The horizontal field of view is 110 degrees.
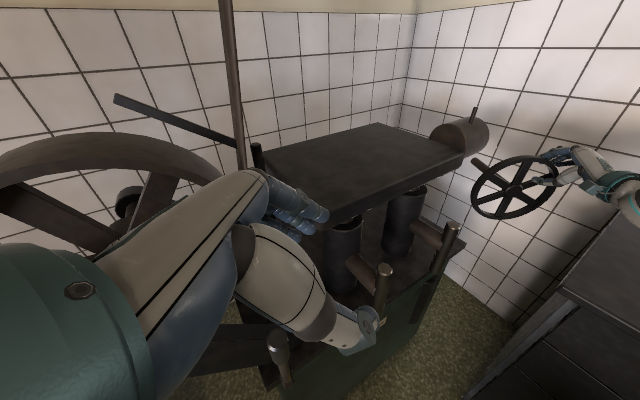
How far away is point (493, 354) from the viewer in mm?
1207

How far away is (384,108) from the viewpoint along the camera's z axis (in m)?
1.405

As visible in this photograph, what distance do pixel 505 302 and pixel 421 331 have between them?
515mm

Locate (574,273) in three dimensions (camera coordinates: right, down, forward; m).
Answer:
(0.645, 0.186, 0.572)

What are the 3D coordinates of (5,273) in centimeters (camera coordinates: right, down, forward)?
(-4.7, 1.1, 3.4)

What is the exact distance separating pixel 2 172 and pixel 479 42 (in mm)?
1494

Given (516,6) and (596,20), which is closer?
(596,20)

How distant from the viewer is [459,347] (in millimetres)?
1239

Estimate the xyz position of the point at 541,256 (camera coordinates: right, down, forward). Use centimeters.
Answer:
(106.2, 27.1, 108.1)

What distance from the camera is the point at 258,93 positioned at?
971 millimetres

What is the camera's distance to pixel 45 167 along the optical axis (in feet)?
1.041

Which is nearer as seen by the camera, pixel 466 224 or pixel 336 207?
pixel 336 207

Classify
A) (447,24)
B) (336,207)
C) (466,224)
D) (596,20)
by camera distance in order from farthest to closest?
1. (466,224)
2. (447,24)
3. (596,20)
4. (336,207)

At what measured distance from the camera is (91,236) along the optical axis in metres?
0.442

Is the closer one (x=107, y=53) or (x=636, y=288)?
(x=636, y=288)

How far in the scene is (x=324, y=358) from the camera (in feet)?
2.259

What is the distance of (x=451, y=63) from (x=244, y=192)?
1.418 m

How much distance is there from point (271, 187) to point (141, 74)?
0.929 m

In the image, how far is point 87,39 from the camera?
65.4cm

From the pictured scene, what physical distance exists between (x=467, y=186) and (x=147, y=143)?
56.44 inches

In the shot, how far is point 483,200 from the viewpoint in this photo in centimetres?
64.1

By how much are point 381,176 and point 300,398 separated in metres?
0.773

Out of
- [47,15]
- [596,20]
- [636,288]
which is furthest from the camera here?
[596,20]
